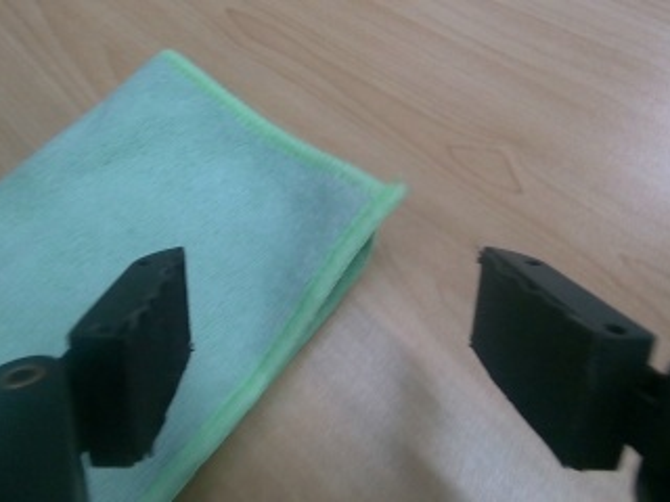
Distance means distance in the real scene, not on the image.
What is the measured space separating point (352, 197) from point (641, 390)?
0.100 meters

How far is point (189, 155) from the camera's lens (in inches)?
6.42

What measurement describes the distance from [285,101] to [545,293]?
0.138m

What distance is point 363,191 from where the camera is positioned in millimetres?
156

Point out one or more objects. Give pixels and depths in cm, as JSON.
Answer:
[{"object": "towel", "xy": [112, 241], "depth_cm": 14.8}]

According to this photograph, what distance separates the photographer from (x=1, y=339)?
0.427 feet

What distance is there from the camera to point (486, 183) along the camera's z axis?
0.565 ft

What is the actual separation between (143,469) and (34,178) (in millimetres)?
112

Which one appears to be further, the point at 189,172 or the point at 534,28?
the point at 534,28

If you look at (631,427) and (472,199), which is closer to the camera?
(631,427)

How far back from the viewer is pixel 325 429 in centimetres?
13.1

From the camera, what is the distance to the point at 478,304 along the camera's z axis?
0.102 m

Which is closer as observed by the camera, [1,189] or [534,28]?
[1,189]

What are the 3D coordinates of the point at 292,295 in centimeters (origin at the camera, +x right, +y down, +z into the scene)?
(-1.4, 1.4, 14.4)

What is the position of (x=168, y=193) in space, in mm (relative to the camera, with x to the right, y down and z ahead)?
(-59, -21, 158)

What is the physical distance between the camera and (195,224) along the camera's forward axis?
0.504 ft

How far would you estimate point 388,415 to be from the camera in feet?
0.440

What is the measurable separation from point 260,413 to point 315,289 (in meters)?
0.040
